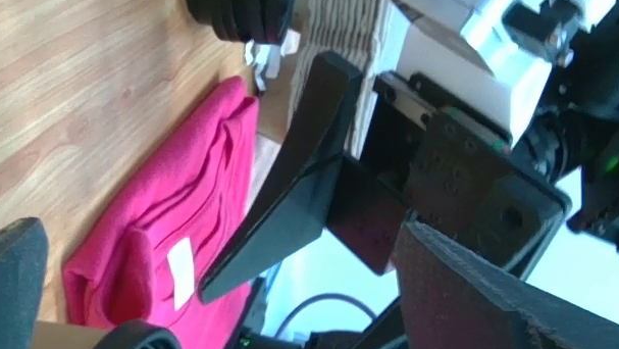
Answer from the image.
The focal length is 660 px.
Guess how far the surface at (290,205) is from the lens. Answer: The surface at (290,205) lies at roughly 29.7 cm from the camera.
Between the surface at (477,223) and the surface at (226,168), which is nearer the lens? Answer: In the comparison between the surface at (226,168) and the surface at (477,223), the closer to the camera is the surface at (477,223).
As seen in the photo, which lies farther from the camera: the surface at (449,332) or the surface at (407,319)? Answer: Of the surface at (449,332) and the surface at (407,319), the more distant from the viewpoint is the surface at (407,319).
